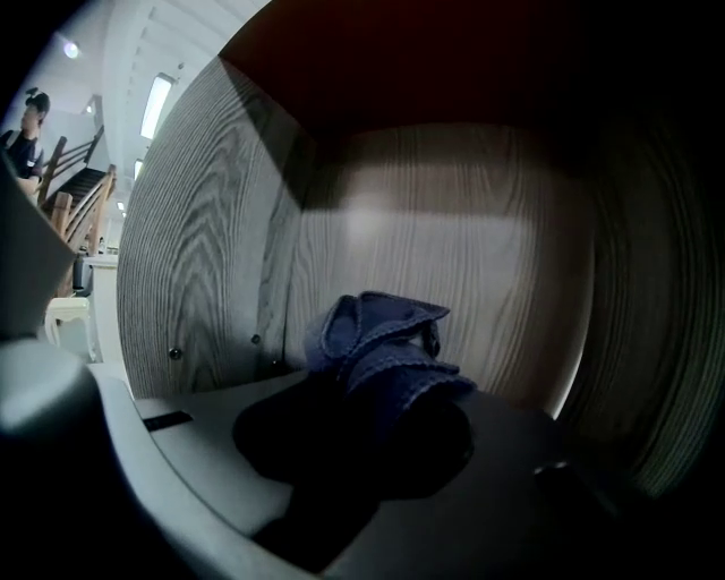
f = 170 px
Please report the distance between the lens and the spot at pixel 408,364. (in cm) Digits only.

7.6

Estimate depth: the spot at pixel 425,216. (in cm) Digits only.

11.5

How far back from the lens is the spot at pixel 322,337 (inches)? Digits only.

3.7

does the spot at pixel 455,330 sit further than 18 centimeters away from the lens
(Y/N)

N

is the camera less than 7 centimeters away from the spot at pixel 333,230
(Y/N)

N

